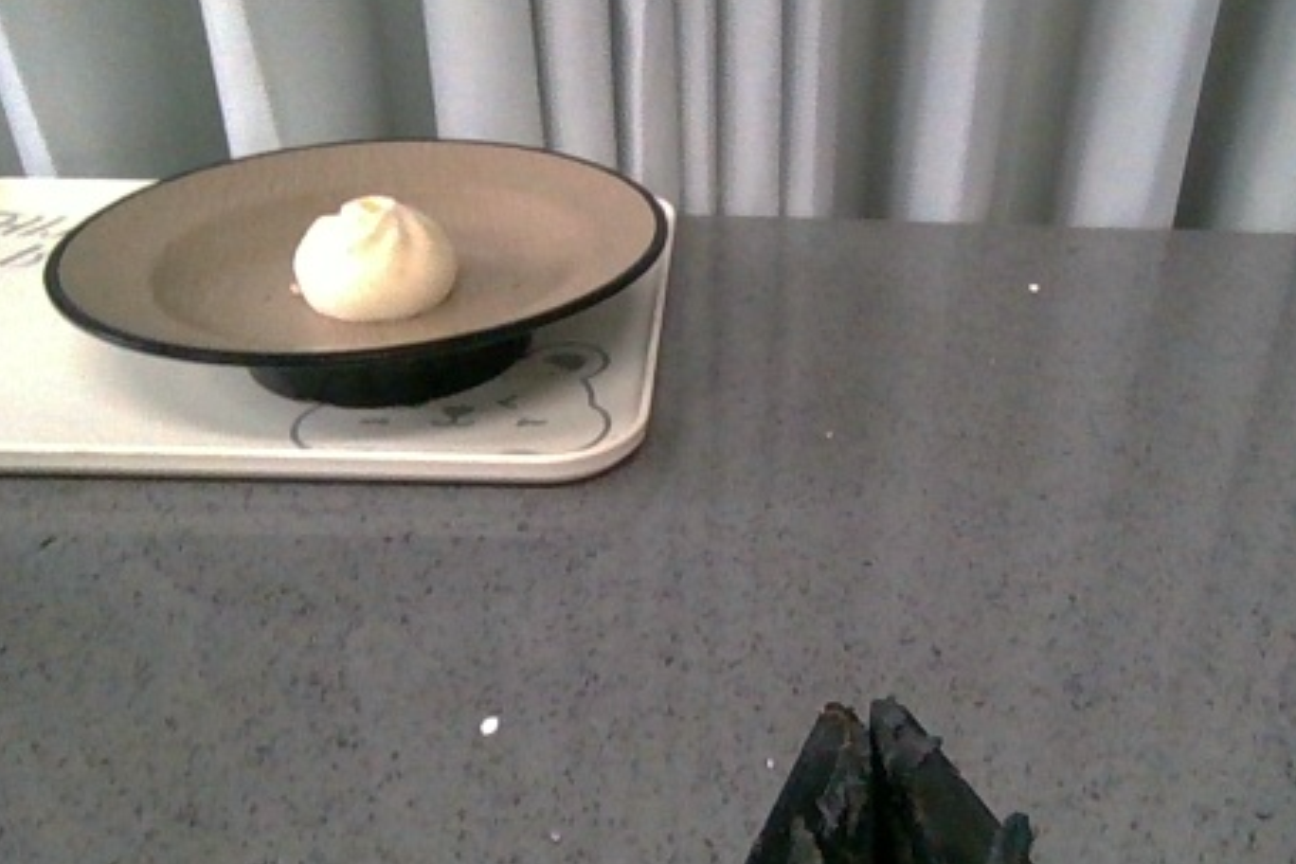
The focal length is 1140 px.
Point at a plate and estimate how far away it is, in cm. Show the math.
Location: (180, 268)
Edge pixels: (46, 271), (643, 271)
Apparent size = 643 - 46 = 597 px
True size ≈ 21.5 cm
Distance from the camera = focal length * true size / apparent size = 1140 * 21.5 / 597 = 41.1 cm
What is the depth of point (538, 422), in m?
0.414
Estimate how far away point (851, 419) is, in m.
0.433
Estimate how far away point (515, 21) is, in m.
0.568
